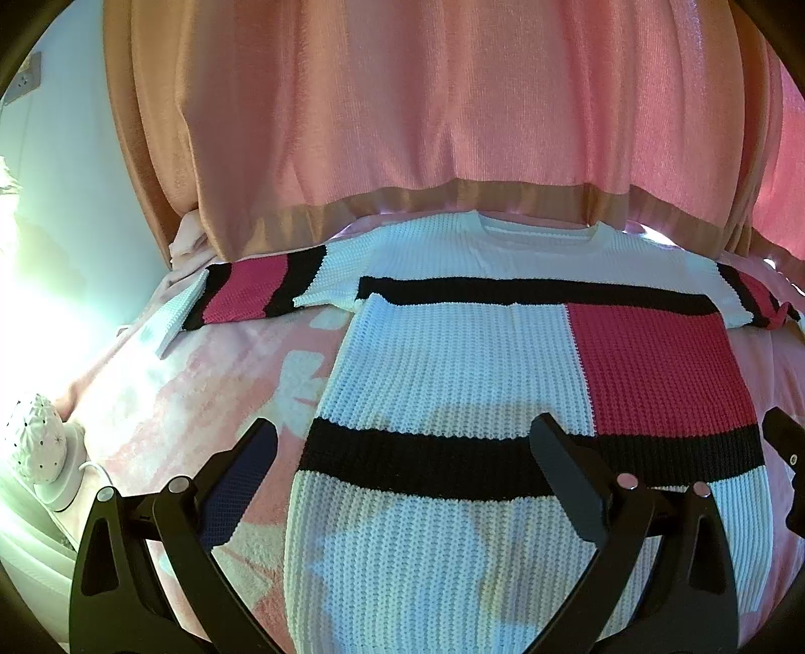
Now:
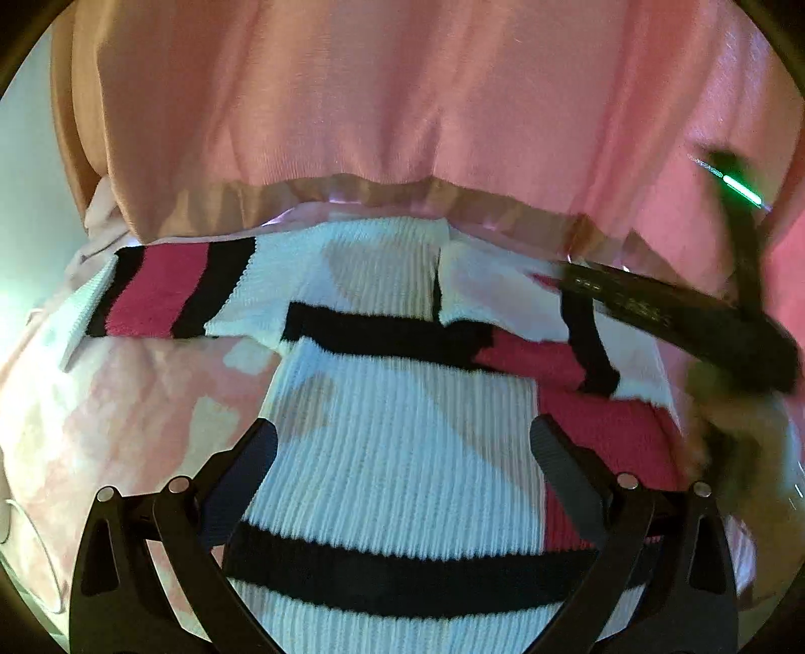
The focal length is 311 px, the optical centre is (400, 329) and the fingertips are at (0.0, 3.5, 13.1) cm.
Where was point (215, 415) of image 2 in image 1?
[302, 362]
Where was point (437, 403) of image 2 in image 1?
[483, 329]
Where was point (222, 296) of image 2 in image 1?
[304, 283]
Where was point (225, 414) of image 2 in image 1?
[310, 360]
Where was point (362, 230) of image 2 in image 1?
[410, 228]
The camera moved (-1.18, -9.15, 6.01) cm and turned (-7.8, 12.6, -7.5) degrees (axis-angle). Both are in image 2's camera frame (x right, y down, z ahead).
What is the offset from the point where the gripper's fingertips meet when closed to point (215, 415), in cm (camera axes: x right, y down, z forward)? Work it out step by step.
In image 1: (302, 362)
Lens distortion: too large to triangulate
Depth ~ 20.5 cm
Right of the camera ~ -14.5 cm
Down from the camera ~ 6.7 cm
From the fingertips = (right, down, depth) - fingertips = (-14.5, 6.7, 20.5) - (0.0, 3.5, 13.1) = (-14.5, 3.2, 7.4) cm
Would the fingertips close on that exact spot? no
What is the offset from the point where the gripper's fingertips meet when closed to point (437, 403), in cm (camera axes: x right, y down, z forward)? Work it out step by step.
In image 1: (483, 329)
Lens distortion: small
With the camera's turn undone = (483, 329) rotated by (7.8, -12.6, 7.5) degrees = (415, 293)
Shift in y = 293 - 403 = -110 px
Pixels from centre = 293 - 329 = -36 px
Depth = (focal length * move down - pixels from centre * move ahead) / shift = (311 * (-9.15) - (-36) * 6.01) / (-110) = (-2845.65 - (-216.36)) / (-110) = -2629.29 / (-110) = 23.9 cm
Right of the camera = (x - centre x) * depth / focal length = (437 - 400) * 23.9 / 311 = 2.8 cm
Down from the camera = (y - centre y) * depth / focal length = (403 - 329) * 23.9 / 311 = 5.7 cm
From the fingertips = (right, down, depth) - fingertips = (2.8, 5.7, 23.9) - (0.0, 3.5, 13.1) = (2.8, 2.2, 10.8) cm
Would the fingertips close on that exact spot? no
